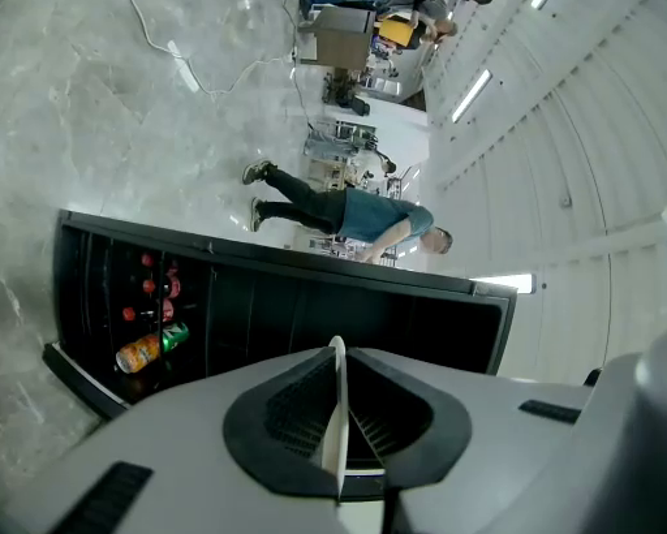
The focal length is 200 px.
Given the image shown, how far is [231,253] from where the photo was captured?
0.825ft

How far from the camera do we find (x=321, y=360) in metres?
0.096

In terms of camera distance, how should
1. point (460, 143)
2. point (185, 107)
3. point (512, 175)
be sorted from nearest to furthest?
point (185, 107) → point (512, 175) → point (460, 143)

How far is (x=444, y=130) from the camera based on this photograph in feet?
10.830

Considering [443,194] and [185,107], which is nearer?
[185,107]

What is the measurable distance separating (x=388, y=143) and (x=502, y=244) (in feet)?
10.501

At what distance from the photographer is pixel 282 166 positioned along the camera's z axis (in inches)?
80.54

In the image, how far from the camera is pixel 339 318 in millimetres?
562

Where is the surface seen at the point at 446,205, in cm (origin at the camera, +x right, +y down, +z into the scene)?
(223.6, -121.4, 347.2)

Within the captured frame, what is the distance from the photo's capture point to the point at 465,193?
2.874 meters

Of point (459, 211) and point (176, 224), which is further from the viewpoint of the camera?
point (459, 211)

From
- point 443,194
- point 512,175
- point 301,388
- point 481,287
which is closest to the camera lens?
point 301,388

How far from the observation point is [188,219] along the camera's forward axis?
0.828 m

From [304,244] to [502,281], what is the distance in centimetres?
306.2

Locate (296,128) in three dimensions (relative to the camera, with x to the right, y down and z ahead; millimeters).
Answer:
(-491, -1779, 2185)

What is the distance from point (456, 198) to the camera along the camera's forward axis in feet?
10.337

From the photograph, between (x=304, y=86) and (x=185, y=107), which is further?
(x=304, y=86)

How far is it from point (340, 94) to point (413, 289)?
464.3cm

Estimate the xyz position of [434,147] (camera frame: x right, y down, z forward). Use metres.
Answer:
(2.282, -2.686, 3.711)

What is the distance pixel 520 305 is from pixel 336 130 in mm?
4390

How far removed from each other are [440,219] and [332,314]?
12.887 feet

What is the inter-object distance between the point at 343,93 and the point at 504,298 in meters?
4.682

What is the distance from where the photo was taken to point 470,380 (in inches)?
2.57
